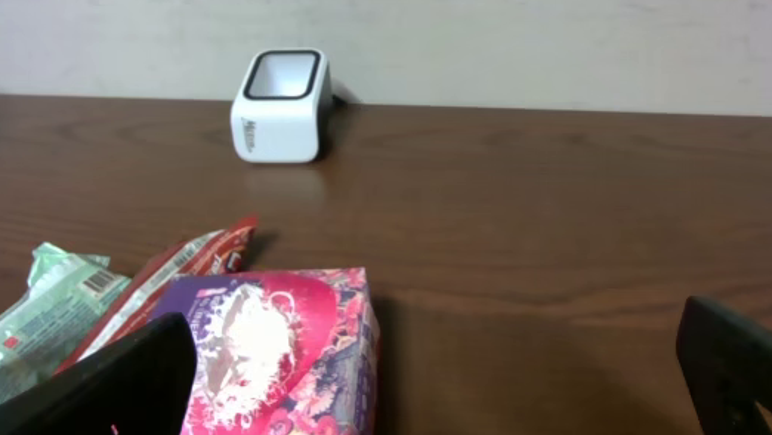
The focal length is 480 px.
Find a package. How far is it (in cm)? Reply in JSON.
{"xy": [11, 354], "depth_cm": 25.5}
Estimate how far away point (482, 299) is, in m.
0.33
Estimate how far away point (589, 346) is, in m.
0.29
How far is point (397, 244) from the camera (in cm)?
38.1
